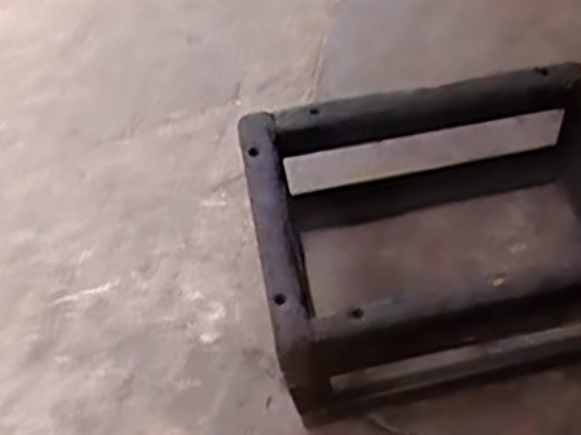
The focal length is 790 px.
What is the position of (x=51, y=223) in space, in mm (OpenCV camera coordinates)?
(-273, 11, 986)

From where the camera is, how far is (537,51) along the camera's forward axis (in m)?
1.08

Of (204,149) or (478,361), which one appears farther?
(204,149)

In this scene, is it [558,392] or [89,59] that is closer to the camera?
[558,392]

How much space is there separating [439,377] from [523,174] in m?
0.28

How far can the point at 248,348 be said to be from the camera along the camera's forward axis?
2.580 ft

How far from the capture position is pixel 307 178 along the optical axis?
0.93m

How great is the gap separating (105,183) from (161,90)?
171 mm

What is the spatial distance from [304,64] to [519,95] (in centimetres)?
36.6

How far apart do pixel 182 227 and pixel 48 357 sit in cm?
20.1

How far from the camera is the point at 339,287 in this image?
2.579 ft

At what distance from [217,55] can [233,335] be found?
1.590ft

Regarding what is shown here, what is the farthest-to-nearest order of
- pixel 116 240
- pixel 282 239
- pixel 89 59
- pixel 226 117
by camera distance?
1. pixel 89 59
2. pixel 226 117
3. pixel 116 240
4. pixel 282 239

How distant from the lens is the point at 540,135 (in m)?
0.92

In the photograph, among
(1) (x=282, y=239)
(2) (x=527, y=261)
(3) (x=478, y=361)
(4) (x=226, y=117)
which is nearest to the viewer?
(1) (x=282, y=239)

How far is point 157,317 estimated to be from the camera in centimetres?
85.3

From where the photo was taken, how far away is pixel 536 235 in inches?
33.17

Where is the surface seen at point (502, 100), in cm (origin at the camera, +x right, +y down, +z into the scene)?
(20.6, -11.5, 76.4)

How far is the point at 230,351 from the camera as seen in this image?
793mm

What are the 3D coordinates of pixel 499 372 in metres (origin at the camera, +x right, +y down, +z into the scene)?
(0.200, 0.148, 0.730)

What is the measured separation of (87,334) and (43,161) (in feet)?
0.98

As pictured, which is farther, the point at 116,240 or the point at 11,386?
the point at 116,240

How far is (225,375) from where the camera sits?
30.38 inches
